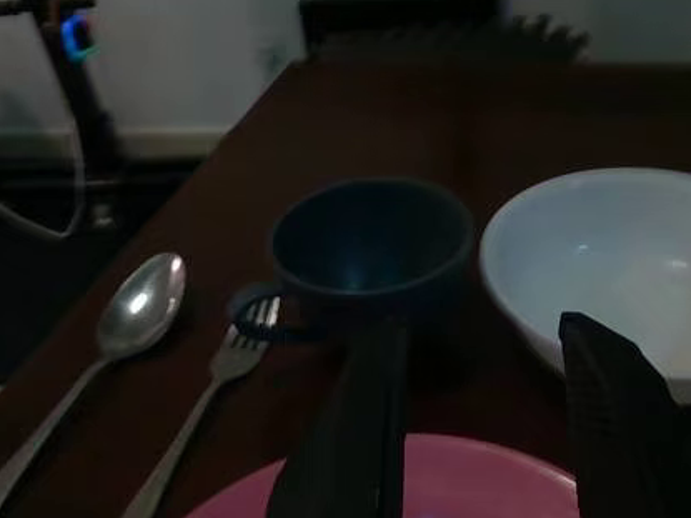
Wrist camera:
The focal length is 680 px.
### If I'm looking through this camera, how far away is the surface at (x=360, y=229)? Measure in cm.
37.2 centimeters

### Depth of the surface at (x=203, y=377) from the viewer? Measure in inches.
14.3 inches

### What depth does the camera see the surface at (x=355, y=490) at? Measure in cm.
6.9 centimeters

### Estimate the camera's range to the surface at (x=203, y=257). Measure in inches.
17.7 inches

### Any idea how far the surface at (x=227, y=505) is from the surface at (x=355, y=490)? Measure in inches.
8.9 inches

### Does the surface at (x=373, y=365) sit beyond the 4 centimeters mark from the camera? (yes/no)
yes

